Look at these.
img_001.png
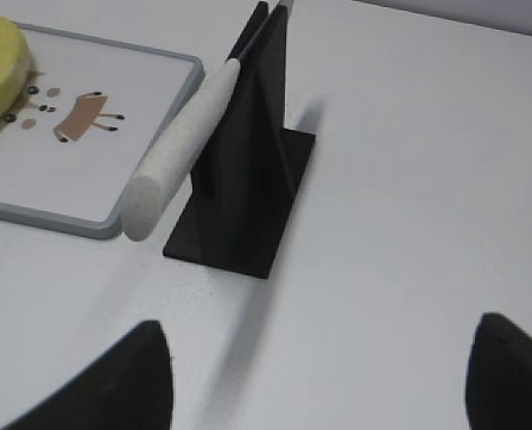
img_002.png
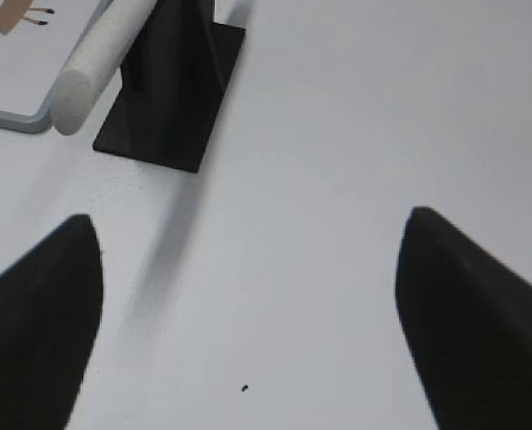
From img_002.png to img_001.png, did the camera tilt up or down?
up
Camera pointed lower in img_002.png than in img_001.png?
yes
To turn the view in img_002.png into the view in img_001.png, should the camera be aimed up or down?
up
